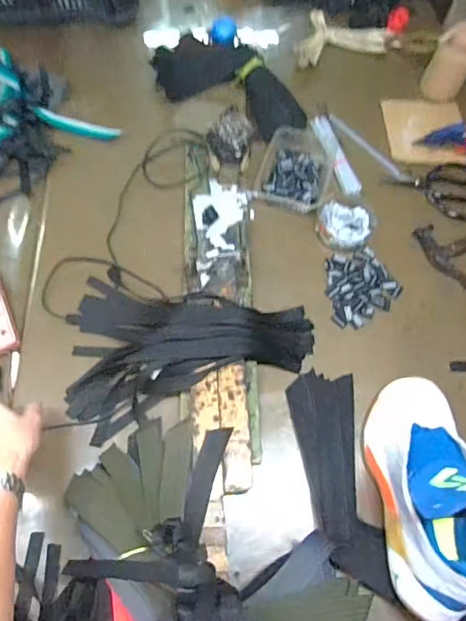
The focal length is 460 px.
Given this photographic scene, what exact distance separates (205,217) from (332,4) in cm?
71.7

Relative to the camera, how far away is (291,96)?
897mm

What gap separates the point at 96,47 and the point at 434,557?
113.9cm

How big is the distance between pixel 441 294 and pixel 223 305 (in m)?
0.362

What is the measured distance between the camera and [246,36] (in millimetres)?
1011

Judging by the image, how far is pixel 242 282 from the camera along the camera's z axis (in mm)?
710

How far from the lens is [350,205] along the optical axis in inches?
31.98

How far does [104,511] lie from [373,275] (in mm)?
522

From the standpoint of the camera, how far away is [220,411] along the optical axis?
60.9cm

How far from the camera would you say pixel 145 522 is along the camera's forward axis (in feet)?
1.715

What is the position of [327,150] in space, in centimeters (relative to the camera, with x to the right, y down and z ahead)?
(17.1, -29.9, 84.2)

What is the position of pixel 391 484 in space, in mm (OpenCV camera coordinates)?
(187, 205, 579)

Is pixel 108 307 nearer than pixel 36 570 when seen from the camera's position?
No

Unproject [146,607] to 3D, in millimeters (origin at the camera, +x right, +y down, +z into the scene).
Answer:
(-87, 290, 464)

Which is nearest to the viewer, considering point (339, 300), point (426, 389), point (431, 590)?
point (431, 590)

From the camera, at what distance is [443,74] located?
2.947 feet

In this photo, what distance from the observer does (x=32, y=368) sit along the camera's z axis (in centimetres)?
64.5

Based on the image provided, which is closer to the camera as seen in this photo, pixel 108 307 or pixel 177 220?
pixel 108 307

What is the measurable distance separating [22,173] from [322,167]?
55.3 cm

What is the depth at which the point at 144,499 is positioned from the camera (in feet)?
1.790

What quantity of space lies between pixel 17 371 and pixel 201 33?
2.671ft

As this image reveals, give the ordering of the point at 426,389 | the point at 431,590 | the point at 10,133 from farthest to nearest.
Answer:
1. the point at 10,133
2. the point at 426,389
3. the point at 431,590

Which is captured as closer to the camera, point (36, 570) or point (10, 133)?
point (36, 570)
